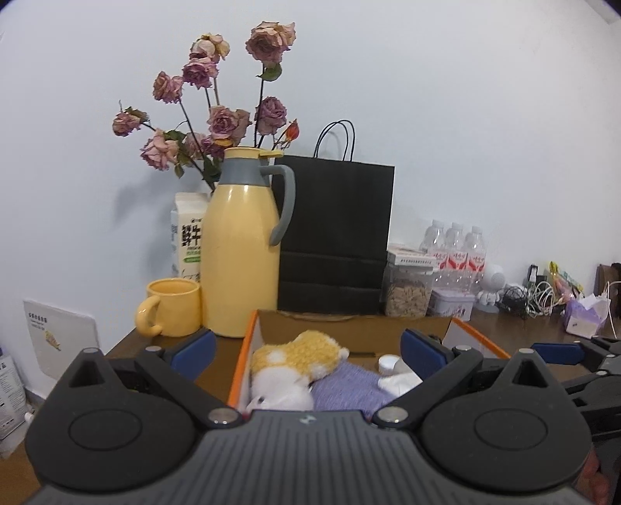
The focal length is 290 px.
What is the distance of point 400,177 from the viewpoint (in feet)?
2.245

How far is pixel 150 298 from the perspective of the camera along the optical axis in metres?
0.402

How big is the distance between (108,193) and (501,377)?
884mm

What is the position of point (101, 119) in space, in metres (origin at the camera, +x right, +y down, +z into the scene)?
(-0.606, -0.410, 0.612)

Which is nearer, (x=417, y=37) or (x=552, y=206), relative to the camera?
(x=417, y=37)

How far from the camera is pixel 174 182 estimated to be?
665 mm

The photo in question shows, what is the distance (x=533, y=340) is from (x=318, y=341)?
54.2cm

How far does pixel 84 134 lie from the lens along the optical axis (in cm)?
61.6

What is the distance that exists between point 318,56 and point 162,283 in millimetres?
648

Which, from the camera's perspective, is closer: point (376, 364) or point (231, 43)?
point (376, 364)

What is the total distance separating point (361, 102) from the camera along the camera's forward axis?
643 mm

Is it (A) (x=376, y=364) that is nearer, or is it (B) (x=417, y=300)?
(A) (x=376, y=364)

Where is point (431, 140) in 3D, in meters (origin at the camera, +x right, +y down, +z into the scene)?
(0.321, -0.312, 0.666)

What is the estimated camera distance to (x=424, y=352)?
0.363ft

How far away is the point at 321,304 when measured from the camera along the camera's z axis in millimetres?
613

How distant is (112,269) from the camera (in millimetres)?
699

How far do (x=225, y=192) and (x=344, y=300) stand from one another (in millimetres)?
332

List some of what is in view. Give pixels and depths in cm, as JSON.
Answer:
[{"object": "milk carton", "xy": [188, 237], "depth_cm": 51.6}, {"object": "plush toy", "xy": [299, 354], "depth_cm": 29.7}, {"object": "cloth", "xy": [346, 385], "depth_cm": 28.6}]
